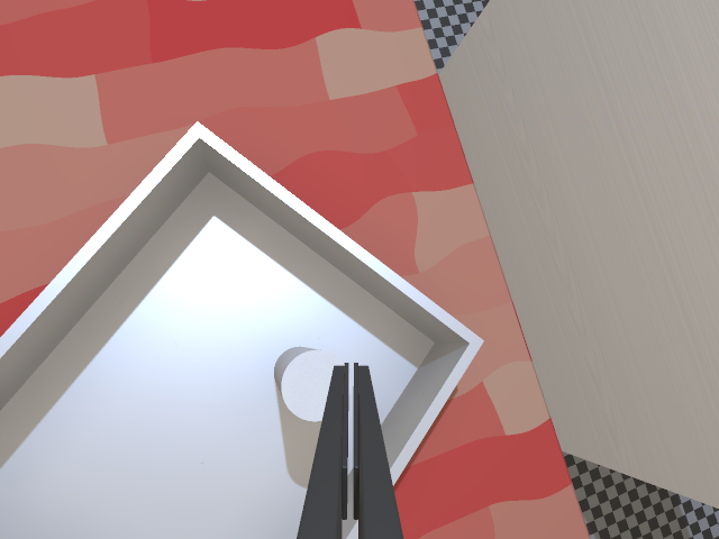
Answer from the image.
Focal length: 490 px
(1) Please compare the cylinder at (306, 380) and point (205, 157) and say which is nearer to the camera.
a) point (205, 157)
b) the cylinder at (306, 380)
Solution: b
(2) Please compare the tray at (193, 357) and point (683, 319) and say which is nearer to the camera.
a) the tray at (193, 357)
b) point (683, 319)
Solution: a
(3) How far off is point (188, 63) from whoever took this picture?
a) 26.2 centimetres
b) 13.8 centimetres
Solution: a
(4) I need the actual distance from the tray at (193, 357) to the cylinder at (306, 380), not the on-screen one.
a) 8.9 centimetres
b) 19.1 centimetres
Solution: a
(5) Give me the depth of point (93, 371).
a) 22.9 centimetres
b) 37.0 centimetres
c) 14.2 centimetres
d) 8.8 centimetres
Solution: a
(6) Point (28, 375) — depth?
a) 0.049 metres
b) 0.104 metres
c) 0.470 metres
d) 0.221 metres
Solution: d
